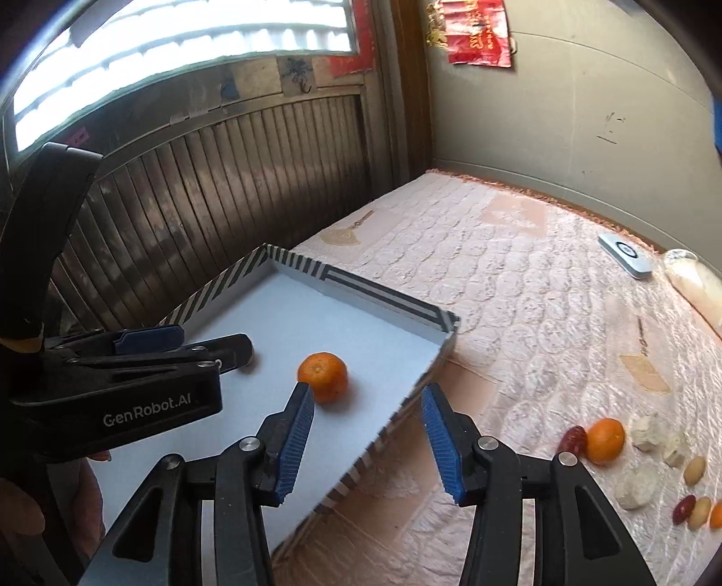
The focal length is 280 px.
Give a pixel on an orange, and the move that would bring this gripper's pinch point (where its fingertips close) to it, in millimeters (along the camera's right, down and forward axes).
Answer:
[322, 376], offset (-26, -1, 41)

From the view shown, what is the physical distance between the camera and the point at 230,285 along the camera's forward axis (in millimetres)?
270

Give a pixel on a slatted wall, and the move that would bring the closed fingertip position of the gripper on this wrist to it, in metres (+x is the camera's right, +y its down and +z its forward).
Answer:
(216, 180), offset (-0.211, -0.237, 0.193)

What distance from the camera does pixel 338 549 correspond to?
11.7 centimetres

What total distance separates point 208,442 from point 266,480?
0.465 feet

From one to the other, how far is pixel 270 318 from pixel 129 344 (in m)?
0.138

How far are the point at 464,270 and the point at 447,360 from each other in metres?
0.123

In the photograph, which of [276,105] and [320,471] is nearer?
[320,471]

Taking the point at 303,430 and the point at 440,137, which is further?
the point at 440,137

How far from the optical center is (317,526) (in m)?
0.128

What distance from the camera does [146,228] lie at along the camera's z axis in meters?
0.266

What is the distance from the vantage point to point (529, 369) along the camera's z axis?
0.601 feet

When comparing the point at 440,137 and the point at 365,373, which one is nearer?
the point at 365,373

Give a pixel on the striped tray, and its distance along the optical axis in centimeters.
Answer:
(388, 299), 21.6 centimeters

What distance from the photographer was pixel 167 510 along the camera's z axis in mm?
45

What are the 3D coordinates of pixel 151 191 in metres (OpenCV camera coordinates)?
(-0.270, -0.165, 0.250)

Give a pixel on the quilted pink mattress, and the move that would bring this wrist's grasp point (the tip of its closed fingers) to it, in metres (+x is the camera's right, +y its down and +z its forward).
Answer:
(519, 288), offset (0.156, -0.068, 0.118)

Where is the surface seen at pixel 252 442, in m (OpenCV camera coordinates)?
(-0.034, 0.038, 0.076)

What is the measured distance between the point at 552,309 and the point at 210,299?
1.113 ft

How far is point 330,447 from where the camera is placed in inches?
6.42

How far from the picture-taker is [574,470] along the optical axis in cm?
5.6
